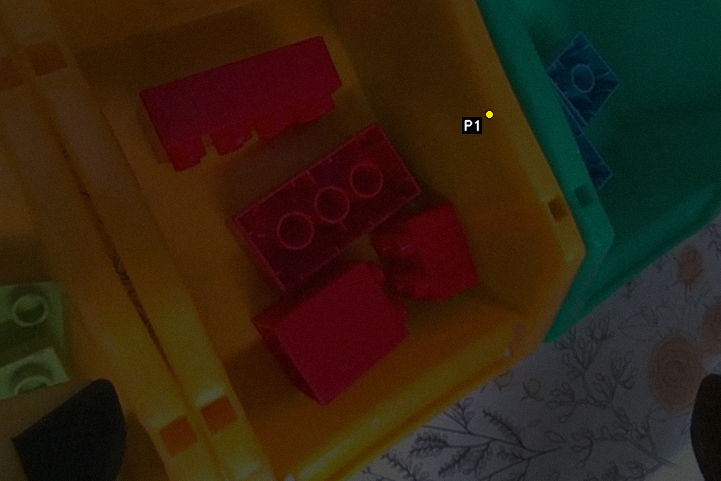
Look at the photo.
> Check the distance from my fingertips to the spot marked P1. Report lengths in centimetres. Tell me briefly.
I estimate 10.8 centimetres.
